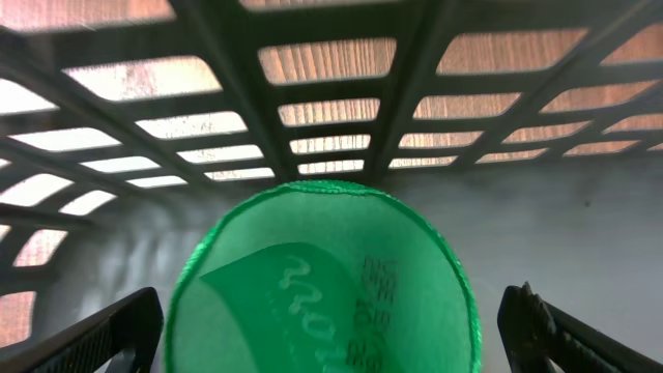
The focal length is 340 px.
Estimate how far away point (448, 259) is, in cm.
7.0
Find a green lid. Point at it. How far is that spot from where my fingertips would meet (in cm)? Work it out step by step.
Where the fingertips would meet: pixel (328, 306), depth ≈ 9.5 cm
Green lid: pixel (323, 288), depth ≈ 6.8 cm
Ahead = object depth − fingertip depth = 6.8 − 9.5 = -2.7 cm
Right of the fingertips ≈ -0.1 cm
Down from the fingertips ≈ -1.3 cm
Distance = √(ahead² + right² + down²) = √((-2.7)² + (-0.1)² + (-1.3)²) = 3.0 cm
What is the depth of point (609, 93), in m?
0.086
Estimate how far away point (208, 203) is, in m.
0.153
